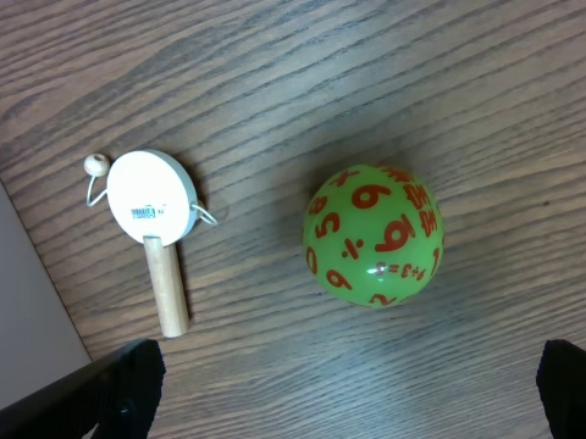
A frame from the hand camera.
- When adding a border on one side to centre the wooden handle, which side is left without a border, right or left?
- Right.
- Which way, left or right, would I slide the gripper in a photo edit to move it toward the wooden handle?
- Left.
